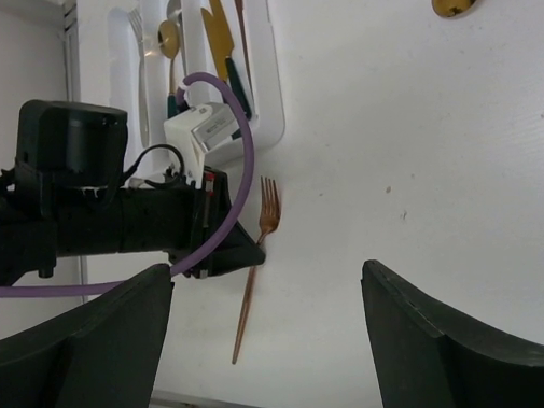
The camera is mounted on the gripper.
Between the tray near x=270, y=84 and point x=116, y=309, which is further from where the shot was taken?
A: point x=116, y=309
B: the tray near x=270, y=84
B
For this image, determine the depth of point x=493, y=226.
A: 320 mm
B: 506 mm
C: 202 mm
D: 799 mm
A
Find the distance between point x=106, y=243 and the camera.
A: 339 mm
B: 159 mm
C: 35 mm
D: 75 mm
A
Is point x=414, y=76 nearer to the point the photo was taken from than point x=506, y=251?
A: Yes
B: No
B
